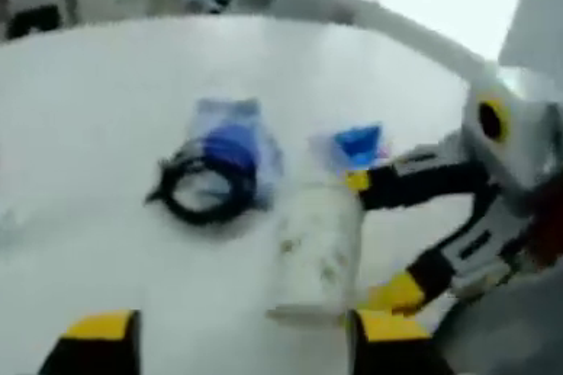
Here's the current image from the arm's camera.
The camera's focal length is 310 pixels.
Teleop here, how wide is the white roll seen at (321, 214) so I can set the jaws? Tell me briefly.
4.9 centimeters or so.

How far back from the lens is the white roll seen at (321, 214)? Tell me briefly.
Estimated at 18.4 centimeters.

